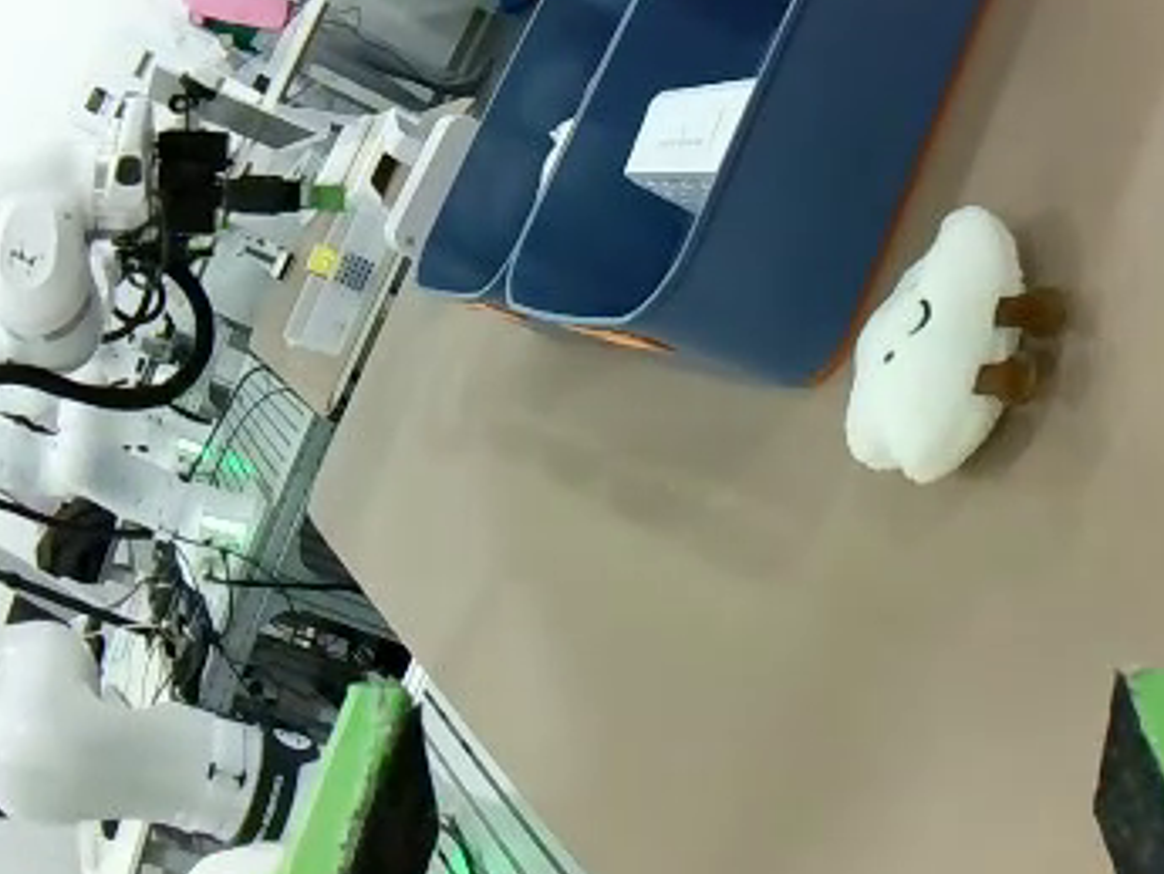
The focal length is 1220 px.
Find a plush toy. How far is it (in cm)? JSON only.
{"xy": [936, 362], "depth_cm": 41.8}
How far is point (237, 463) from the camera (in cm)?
238.1
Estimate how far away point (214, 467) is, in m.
2.521
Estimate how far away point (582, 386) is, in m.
0.753
